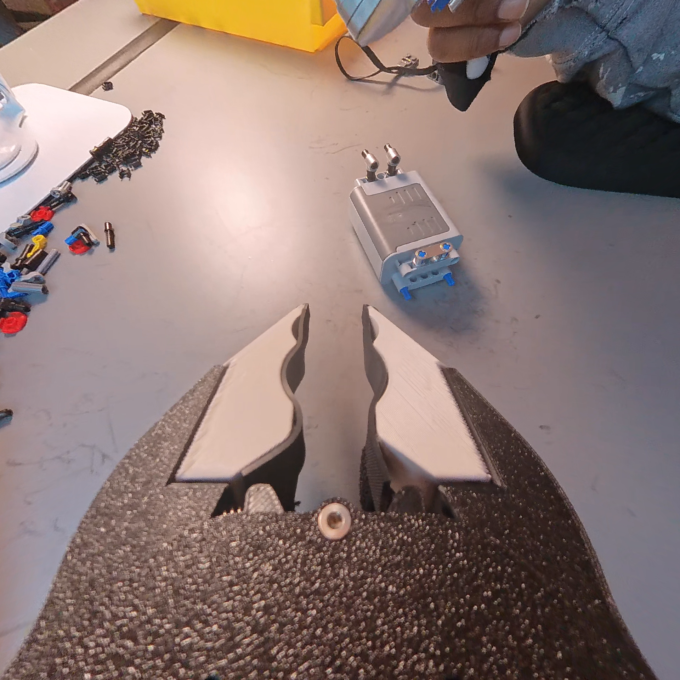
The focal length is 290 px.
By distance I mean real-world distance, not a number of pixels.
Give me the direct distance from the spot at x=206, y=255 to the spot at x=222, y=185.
0.076 metres
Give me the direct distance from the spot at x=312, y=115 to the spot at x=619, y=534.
0.388 metres
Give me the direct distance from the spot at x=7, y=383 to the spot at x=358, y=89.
0.389 metres
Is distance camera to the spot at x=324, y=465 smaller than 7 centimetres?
No
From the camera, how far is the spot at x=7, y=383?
0.181 metres
